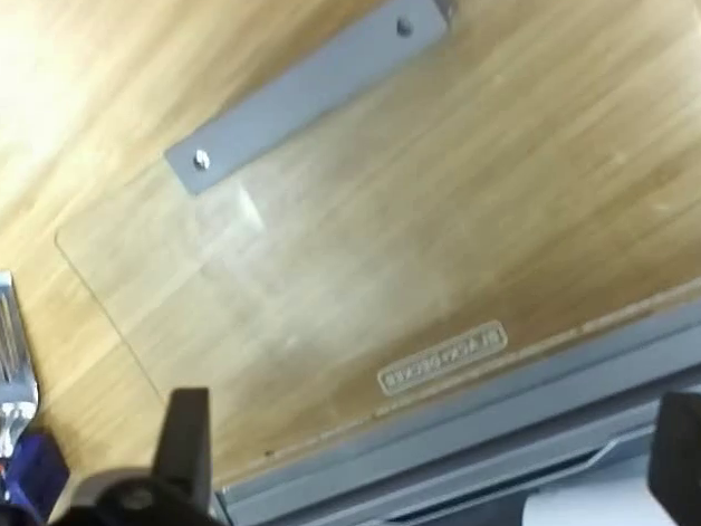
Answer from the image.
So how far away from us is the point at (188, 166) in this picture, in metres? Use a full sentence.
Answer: The z-distance from the camera to the point at (188, 166) is 0.350 m.
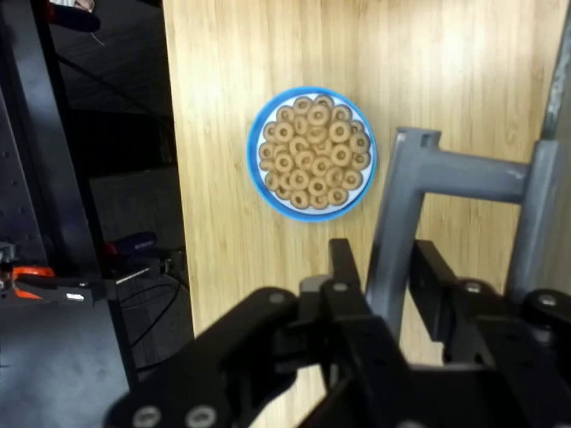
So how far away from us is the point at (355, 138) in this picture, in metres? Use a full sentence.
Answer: The z-distance from the camera to the point at (355, 138) is 0.311 m.
